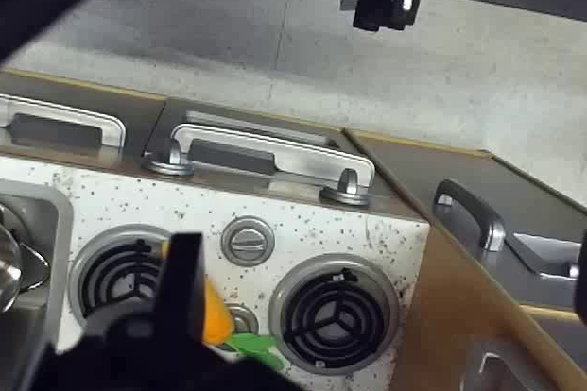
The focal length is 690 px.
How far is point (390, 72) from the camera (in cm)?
122.1
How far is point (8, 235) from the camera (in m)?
0.675
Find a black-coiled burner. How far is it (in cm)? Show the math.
Position in the image: (333, 315)
Edge pixels: (298, 288), (370, 359)
Size in pixels = √((370 - 298)² + (359 - 288)²) = 101 px
Actual size ≈ 10.6 cm
Distance from the camera = focal length × actual size / size in pixels = 690 × 10.6 / 101 = 72.4 cm
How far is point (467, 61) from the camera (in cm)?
122.4
